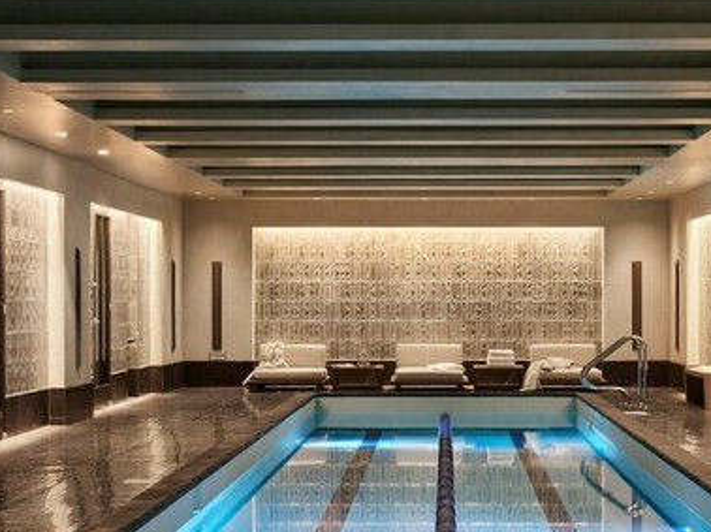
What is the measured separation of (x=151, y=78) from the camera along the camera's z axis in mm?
9861

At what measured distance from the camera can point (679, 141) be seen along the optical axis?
13139 millimetres

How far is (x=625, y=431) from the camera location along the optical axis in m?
12.2

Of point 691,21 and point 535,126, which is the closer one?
point 691,21

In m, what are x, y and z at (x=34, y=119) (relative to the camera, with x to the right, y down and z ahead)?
(-3.00, -1.37, 11.98)

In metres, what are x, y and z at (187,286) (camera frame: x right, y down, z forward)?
(-2.88, 0.36, 21.60)

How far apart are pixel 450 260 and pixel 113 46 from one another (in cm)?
1347

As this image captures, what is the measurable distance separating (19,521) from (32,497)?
1100 mm

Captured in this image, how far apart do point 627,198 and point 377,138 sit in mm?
8728

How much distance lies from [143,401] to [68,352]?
350 centimetres

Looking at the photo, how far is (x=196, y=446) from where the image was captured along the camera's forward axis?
12166 mm

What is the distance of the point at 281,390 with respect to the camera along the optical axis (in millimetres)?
19302

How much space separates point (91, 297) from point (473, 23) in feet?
29.9

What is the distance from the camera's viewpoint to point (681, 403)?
57.8ft

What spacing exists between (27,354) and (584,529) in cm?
753

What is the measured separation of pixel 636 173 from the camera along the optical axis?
16695 mm

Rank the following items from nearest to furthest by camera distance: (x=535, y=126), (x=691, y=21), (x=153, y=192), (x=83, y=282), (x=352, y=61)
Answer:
(x=691, y=21)
(x=352, y=61)
(x=535, y=126)
(x=83, y=282)
(x=153, y=192)

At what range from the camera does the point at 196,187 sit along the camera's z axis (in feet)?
61.8

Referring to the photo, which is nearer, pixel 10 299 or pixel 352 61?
pixel 352 61

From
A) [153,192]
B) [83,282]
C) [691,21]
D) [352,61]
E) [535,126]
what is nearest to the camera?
[691,21]

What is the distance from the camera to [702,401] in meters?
16.8

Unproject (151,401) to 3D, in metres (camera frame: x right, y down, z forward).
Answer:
(-2.96, 1.97, 18.31)

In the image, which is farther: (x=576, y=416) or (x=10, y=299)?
(x=576, y=416)
